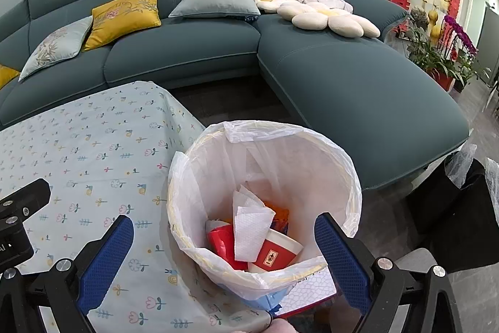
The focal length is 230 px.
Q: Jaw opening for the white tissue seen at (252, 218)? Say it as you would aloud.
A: Sixty-three millimetres.
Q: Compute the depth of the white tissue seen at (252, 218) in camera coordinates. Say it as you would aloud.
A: Three hundred fifty-five millimetres.
